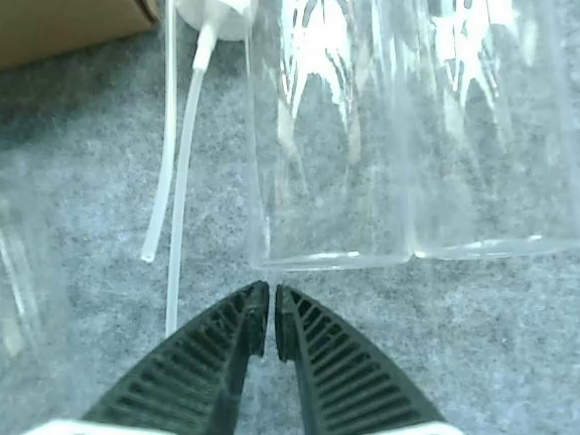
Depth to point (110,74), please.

Point (110,74) lies at roughly 5.9 inches from the camera.

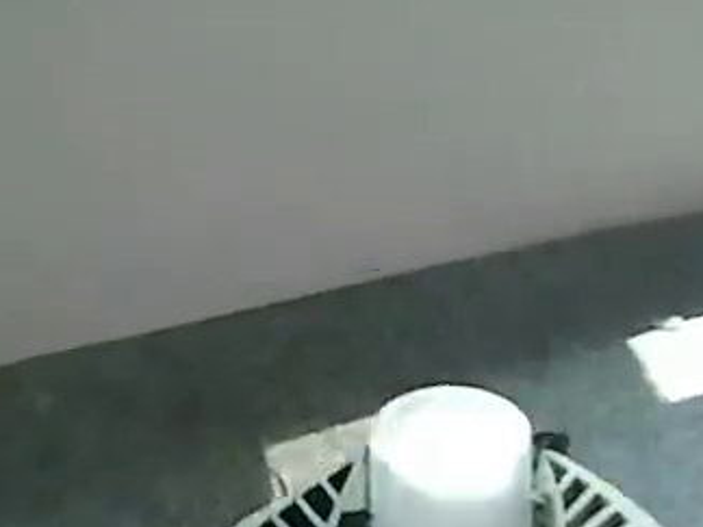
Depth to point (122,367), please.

Point (122,367) lies at roughly 19.9 inches from the camera.

